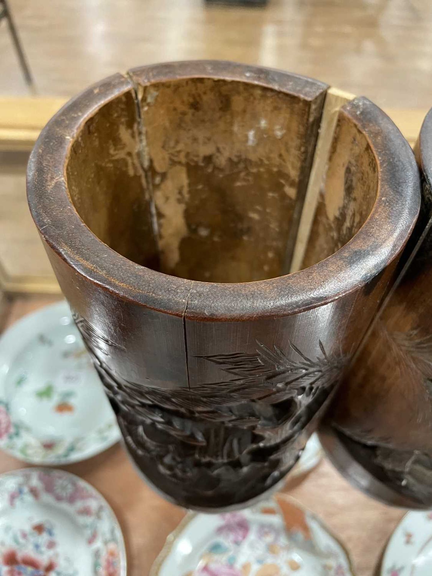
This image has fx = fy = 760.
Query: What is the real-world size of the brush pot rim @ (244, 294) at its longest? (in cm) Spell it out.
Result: Fourteen centimetres
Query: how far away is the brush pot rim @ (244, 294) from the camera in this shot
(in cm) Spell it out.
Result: Twenty-six centimetres
